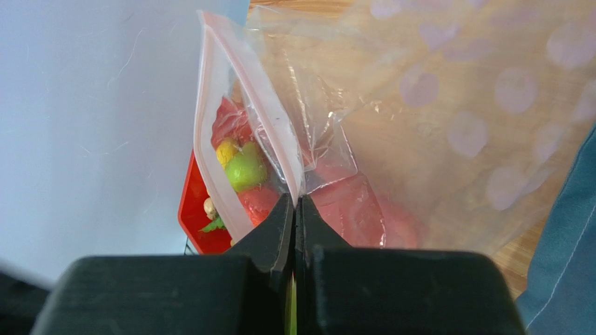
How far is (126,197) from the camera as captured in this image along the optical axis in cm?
63.1

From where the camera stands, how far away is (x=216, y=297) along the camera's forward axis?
32 millimetres

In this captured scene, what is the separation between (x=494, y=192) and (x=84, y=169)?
647 mm

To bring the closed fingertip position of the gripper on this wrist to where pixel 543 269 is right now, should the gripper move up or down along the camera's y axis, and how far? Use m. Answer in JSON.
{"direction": "down", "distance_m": 0.057}

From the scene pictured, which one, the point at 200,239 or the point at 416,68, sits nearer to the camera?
the point at 416,68

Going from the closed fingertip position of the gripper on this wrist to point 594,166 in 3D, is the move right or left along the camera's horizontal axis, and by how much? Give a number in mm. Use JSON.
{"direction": "right", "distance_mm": 190}

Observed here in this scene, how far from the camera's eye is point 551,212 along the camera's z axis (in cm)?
20.9

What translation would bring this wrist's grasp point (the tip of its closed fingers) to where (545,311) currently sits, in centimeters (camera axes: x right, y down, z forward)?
(17.3, 8.3, 5.4)

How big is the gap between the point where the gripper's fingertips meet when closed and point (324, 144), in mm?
279

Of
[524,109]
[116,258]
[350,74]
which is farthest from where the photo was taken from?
[350,74]

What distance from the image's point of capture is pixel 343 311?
0.030 meters

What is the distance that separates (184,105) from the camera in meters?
0.626

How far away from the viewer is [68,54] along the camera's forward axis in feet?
1.573

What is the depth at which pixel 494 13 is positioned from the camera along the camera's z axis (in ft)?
0.957

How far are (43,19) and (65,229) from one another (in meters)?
0.376

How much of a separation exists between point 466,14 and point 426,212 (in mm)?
216

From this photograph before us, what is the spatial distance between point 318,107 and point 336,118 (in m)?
0.033

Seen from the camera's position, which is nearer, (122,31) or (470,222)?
(470,222)

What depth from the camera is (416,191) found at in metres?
0.350

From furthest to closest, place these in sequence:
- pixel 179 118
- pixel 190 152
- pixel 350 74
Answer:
pixel 190 152
pixel 179 118
pixel 350 74

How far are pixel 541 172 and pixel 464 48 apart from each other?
143 mm

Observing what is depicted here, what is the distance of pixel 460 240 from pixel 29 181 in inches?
26.26

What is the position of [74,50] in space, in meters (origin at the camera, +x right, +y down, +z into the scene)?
(-0.357, -0.188, 0.481)

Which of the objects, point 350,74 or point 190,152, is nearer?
point 350,74

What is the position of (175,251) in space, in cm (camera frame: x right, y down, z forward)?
(-30.5, 22.0, 77.1)

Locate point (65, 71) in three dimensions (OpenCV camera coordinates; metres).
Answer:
(-0.373, -0.156, 0.485)

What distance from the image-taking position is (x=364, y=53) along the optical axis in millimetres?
397
